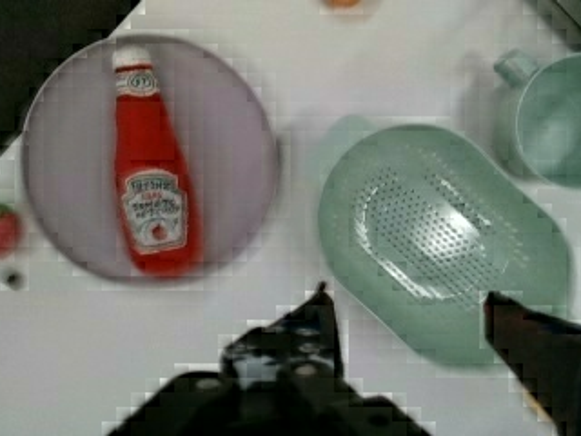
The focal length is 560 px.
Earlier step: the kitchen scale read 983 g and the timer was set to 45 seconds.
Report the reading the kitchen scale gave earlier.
The kitchen scale read 983 g.
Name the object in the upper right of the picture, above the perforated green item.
It is a light green cup with a handle.
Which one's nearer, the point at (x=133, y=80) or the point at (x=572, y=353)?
the point at (x=572, y=353)
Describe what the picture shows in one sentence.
A black gripper reaches over a white table holding a round plate with a toy-like red ketchup bottle on it, a green perforated strainer and a green cup.
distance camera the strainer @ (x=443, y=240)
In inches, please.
~21.3 inches
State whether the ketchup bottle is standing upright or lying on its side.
Lying on its side
